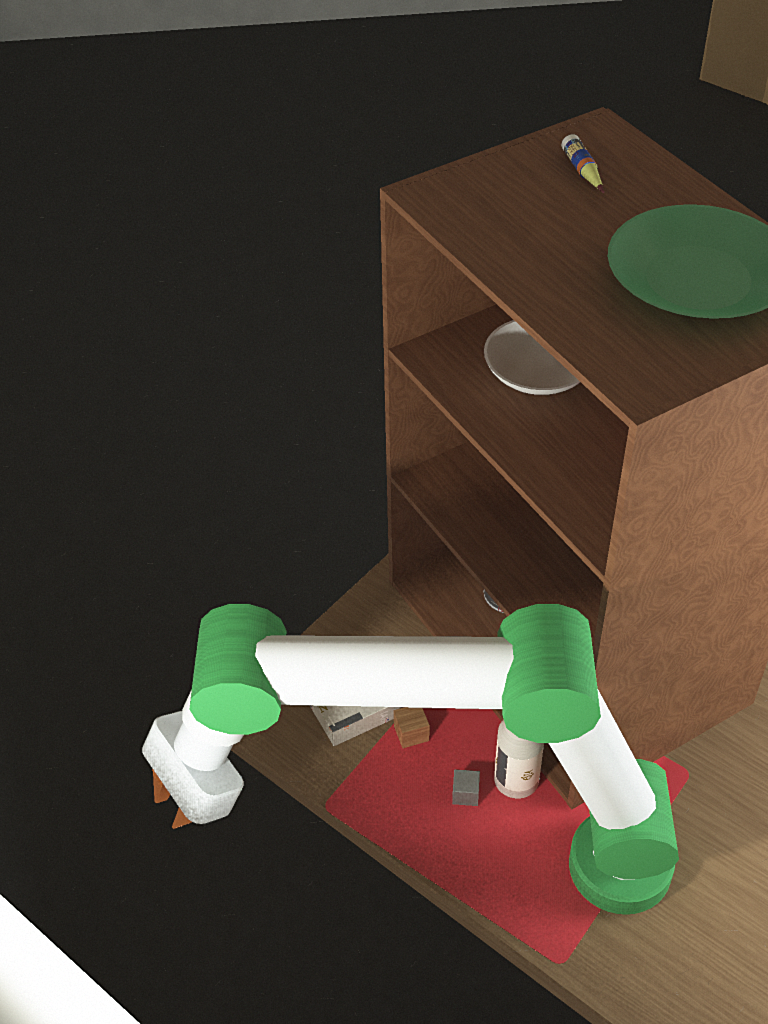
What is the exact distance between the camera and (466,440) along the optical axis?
5.059ft

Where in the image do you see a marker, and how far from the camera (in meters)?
(582,160), 1.230 meters

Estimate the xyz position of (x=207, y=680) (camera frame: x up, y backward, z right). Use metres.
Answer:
(-0.148, -1.159, -0.155)

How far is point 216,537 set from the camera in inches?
103.16

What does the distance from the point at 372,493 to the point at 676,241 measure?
61.91 inches

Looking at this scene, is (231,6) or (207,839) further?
(231,6)

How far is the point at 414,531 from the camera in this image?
1.604 metres

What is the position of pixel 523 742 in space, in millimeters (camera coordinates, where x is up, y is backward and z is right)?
(-240, -1375, 145)

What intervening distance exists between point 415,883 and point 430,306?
607 millimetres

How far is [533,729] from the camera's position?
1.117 meters

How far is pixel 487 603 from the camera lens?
1622 mm

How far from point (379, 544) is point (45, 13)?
7.496 feet

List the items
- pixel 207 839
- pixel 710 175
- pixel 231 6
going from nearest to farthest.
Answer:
pixel 207 839 → pixel 710 175 → pixel 231 6

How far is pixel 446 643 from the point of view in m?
1.140

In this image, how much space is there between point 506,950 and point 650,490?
53.8cm

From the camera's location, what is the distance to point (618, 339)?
1.081m

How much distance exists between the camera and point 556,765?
1.466 meters

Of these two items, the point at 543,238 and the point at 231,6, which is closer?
the point at 543,238
